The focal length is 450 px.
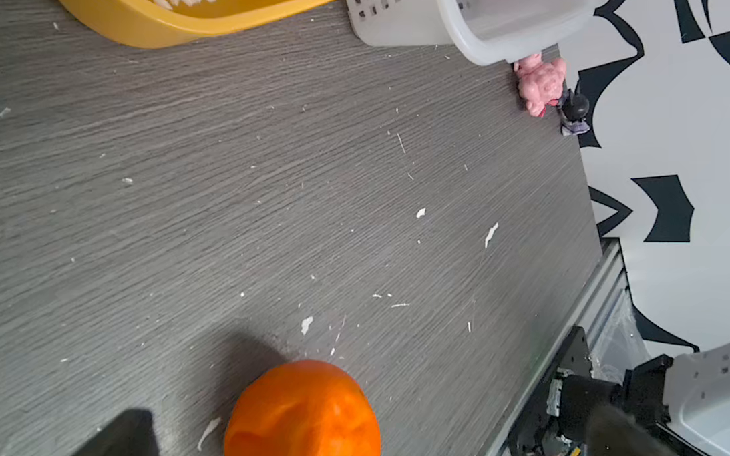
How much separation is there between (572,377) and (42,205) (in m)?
0.497

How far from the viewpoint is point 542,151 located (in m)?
0.551

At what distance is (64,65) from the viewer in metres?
0.192

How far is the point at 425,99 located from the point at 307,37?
0.131 metres

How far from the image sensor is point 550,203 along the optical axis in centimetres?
55.7

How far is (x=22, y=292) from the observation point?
183mm

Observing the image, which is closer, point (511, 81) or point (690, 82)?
point (511, 81)

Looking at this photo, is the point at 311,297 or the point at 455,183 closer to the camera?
the point at 311,297

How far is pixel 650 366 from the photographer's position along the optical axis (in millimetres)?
459

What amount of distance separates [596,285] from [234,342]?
1.819 feet

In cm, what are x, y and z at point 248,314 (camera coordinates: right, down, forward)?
(-6.6, 4.5, 25.8)

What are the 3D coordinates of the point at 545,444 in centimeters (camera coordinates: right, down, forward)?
(18.0, 19.9, 47.0)

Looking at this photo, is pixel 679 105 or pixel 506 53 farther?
pixel 679 105

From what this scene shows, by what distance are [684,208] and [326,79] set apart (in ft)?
1.924

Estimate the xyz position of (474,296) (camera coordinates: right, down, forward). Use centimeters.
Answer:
(10.2, 5.7, 42.4)

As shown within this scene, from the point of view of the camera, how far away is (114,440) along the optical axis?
86 millimetres

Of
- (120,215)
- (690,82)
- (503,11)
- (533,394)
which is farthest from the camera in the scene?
(690,82)

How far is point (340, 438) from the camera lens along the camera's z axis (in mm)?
219

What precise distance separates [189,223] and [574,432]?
1.446 ft

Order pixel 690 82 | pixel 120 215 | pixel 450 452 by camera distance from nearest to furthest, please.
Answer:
pixel 120 215, pixel 450 452, pixel 690 82

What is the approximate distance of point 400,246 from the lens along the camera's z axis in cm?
35.3

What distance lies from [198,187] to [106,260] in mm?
55

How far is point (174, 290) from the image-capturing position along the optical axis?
0.228 metres
